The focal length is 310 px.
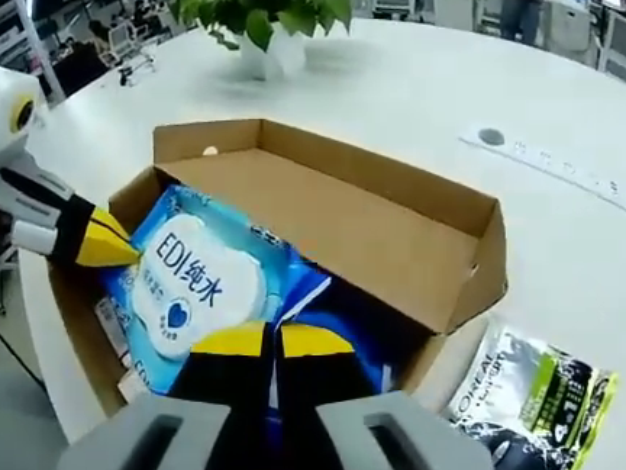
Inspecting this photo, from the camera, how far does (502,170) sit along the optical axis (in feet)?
1.055

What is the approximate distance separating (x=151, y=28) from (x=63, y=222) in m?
6.368

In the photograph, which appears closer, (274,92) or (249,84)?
(274,92)

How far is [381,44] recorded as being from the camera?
2.145 ft

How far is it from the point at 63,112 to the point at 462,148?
4.481 ft

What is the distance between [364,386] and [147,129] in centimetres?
64.5

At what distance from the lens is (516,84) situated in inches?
17.76

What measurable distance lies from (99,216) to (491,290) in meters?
0.255

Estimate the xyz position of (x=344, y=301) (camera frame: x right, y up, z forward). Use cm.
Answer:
(1.9, -4.0, 18.2)

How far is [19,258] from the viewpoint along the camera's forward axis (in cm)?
33.9

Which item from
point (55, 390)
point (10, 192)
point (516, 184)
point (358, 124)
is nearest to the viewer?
point (10, 192)

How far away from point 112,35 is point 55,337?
515.5 centimetres

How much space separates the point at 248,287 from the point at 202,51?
1069 millimetres

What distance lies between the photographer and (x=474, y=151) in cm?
35.1

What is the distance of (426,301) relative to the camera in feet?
0.529

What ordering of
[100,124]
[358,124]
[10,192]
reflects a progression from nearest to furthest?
[10,192], [358,124], [100,124]

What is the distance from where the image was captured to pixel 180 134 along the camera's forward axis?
0.944 feet

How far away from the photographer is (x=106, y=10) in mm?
3836

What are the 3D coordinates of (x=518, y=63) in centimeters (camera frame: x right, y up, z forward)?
(50.6, 36.9, 51.6)

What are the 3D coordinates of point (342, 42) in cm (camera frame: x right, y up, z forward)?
(9.4, 50.2, 69.2)

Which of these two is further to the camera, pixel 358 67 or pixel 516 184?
pixel 358 67

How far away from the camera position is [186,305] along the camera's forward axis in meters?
0.150

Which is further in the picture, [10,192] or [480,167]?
[480,167]
